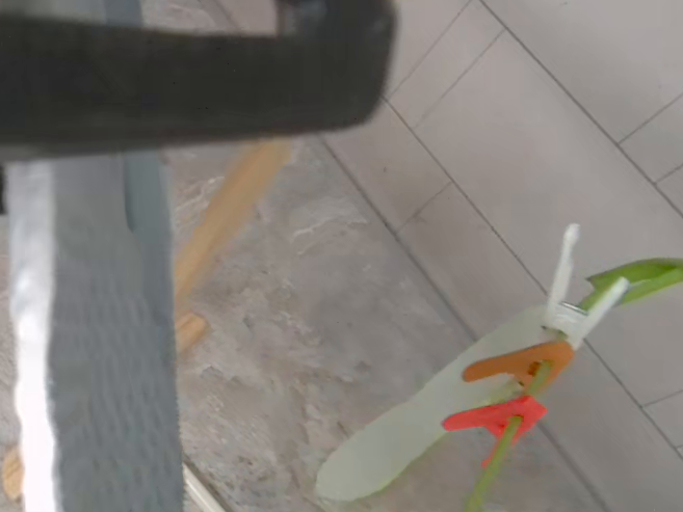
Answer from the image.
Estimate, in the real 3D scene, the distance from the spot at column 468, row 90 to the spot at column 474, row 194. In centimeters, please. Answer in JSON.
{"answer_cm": 9.0}
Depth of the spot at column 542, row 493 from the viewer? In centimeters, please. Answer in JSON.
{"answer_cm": 73.9}
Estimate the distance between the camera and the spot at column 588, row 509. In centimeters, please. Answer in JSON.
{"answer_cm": 75.8}
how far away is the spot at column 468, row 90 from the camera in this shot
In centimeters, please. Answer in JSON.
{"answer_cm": 71.3}
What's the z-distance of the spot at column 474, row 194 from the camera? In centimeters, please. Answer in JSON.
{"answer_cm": 74.7}
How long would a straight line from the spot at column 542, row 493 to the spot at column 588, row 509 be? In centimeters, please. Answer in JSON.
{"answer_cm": 4.7}
